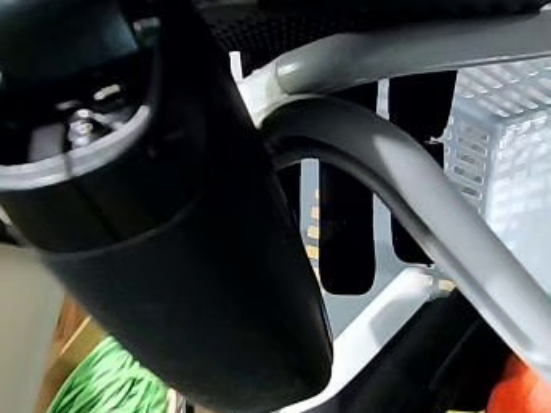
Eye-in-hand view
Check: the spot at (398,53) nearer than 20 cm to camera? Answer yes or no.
yes
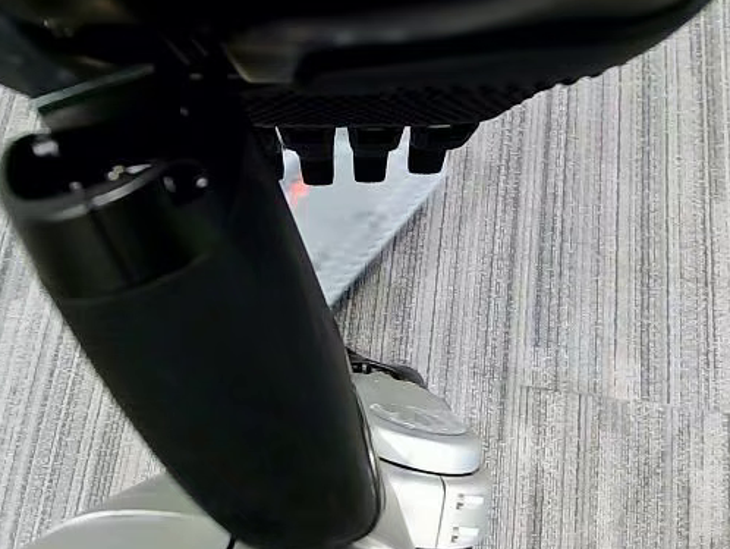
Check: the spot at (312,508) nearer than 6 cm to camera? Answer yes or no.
no
